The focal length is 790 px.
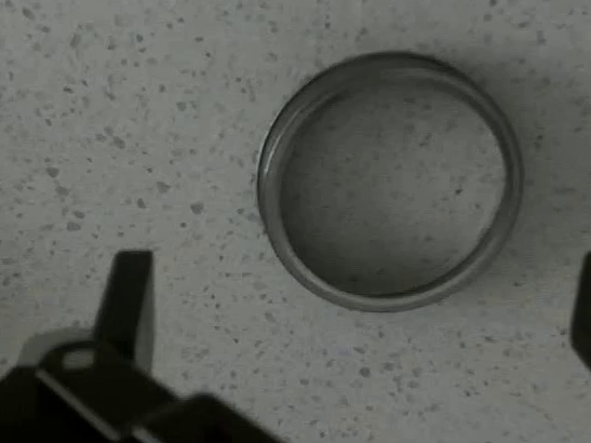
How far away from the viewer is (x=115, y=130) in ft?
0.857

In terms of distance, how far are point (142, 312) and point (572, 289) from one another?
219 millimetres

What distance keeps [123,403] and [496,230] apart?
205mm

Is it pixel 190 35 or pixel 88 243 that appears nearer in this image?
pixel 190 35

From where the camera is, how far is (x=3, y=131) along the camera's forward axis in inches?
10.07

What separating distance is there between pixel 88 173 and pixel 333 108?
0.086 metres

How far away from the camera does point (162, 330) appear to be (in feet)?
0.960

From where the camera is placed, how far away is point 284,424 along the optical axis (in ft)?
1.038

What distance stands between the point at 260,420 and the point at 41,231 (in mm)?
115

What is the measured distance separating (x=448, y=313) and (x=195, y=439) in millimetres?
227

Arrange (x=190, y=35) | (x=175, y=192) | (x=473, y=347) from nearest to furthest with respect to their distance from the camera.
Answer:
(x=190, y=35)
(x=175, y=192)
(x=473, y=347)

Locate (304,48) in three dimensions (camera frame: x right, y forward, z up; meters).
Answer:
(0.003, 0.260, 0.057)

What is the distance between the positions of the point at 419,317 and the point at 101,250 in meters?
0.121

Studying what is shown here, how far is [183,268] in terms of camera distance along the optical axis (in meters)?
0.284

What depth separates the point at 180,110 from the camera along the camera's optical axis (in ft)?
0.859

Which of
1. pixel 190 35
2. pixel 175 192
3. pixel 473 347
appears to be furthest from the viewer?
pixel 473 347

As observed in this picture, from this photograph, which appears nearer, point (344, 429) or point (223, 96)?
point (223, 96)

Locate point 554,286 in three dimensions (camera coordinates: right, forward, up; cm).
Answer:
(9.6, 30.8, -2.4)

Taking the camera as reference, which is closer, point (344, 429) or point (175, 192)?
point (175, 192)

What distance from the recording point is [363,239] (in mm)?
290

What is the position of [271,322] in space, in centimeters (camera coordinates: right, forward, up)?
(-0.9, 29.8, -3.8)

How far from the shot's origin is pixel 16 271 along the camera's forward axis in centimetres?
27.6

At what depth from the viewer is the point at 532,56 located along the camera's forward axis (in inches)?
10.70
